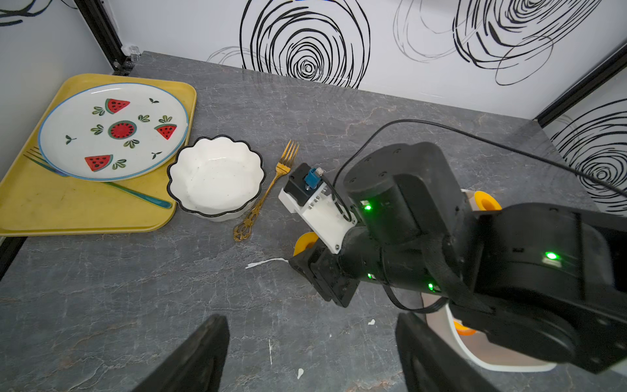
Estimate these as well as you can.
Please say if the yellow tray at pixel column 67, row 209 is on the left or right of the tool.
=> left
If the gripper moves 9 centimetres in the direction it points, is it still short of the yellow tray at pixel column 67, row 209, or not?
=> yes
